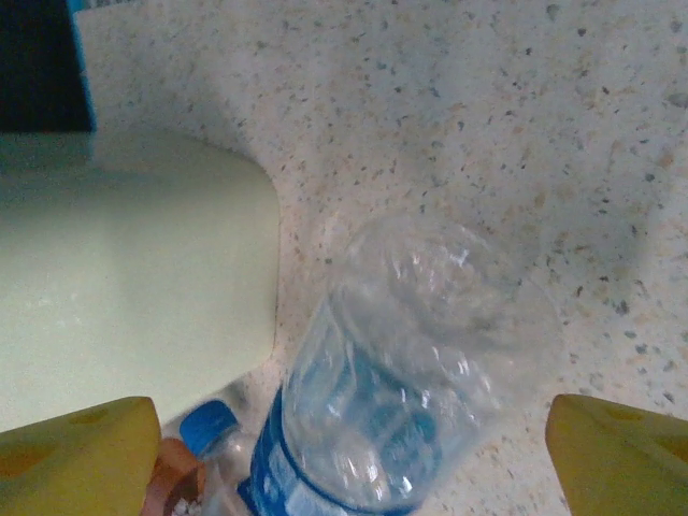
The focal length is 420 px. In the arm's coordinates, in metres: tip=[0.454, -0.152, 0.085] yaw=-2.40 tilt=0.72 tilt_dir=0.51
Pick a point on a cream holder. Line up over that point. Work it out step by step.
Cream holder: at (129, 290)
Where the gripper would land: (483, 316)
Offset right in the image ≈ -0.094 m
Offset up in the image ≈ 0.010 m
Image right, in the arm's axes = (cos(yaw), sin(yaw)) = (cos(-2.40), sin(-2.40)) = (-0.737, -0.675)
Image up, in the arm's axes = (-sin(yaw), cos(yaw)) = (0.675, -0.737)
Move = offset right × image right + offset up × image up = -0.094 × (-0.737, -0.675) + 0.010 × (0.675, -0.737) = (0.076, 0.056) m
New position = tip + move = (0.454, -0.152) + (0.076, 0.056) = (0.530, -0.096) m
Length of the move = √(0.076² + 0.056²) = 0.094 m
Lined up already (within 0.02 m)? 0.094 ≥ 0.02, so no
